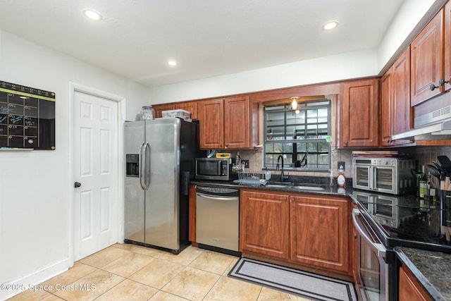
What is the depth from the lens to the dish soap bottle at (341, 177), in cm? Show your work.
Opposite edges: (341, 165), (341, 187)
True size parallel to the image plane ≈ 28.3 cm
Size in pixels = 187 - 165 = 22 px
Focal length ≈ 200 px
Distance = focal length × true size / size in pixels = 200 × 28.3 / 22 = 257.3 cm
